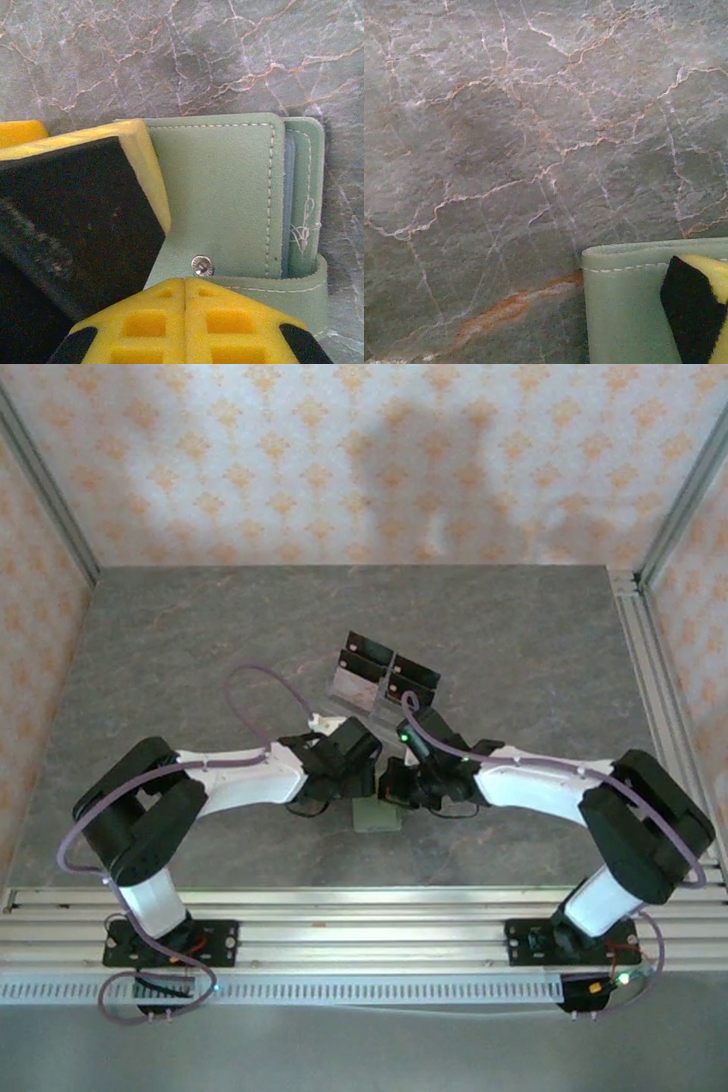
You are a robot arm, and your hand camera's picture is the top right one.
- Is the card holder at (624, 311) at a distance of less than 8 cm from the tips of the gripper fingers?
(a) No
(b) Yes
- b
